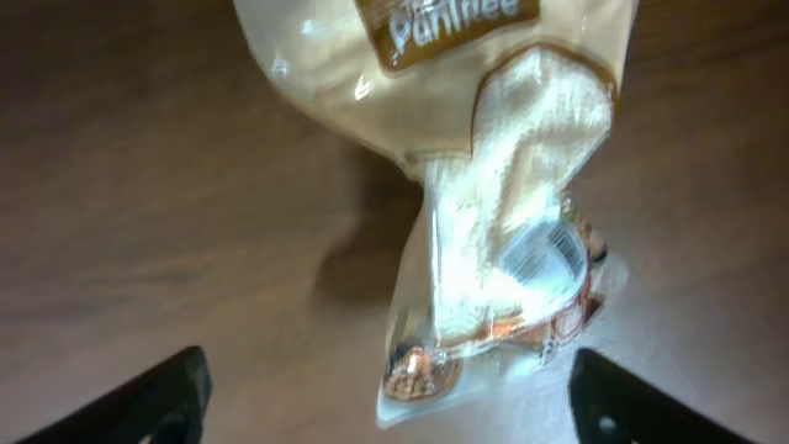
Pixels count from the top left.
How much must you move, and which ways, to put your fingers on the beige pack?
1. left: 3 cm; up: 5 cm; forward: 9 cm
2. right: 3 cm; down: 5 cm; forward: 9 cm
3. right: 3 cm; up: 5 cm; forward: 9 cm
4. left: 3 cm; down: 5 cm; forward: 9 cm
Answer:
3
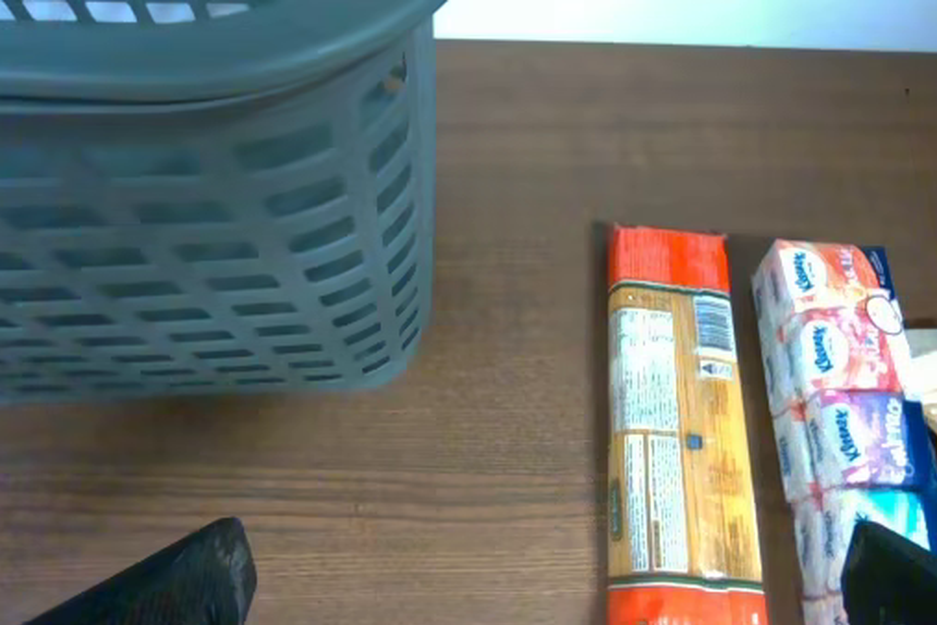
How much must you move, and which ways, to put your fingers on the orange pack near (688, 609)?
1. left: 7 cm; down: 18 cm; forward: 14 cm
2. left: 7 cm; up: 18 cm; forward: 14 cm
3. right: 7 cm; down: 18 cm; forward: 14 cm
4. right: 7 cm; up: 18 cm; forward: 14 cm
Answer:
3
